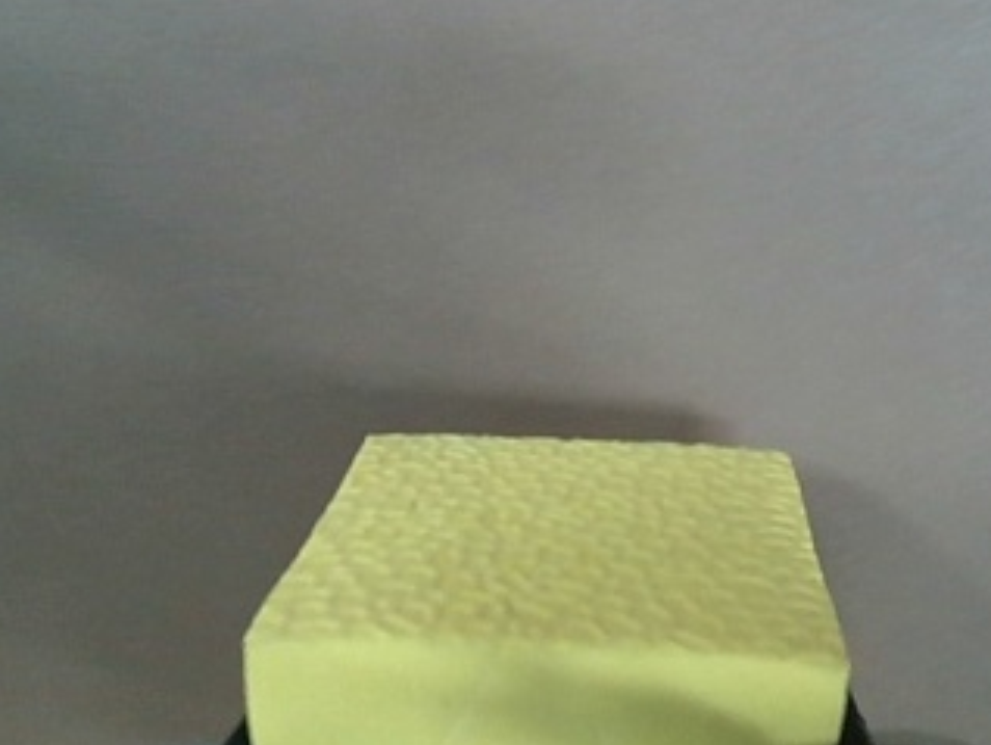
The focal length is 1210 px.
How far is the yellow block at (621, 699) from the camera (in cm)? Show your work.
Actual size ~ 5.7 cm
Edge pixels: (247, 699), (842, 699)
Apparent size = 842 - 247 = 595 px
Depth = focal length * actual size / apparent size = 1210 * 5.7 / 595 = 11.6 cm
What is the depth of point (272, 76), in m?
0.188
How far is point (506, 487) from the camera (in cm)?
15.1
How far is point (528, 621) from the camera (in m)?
0.117
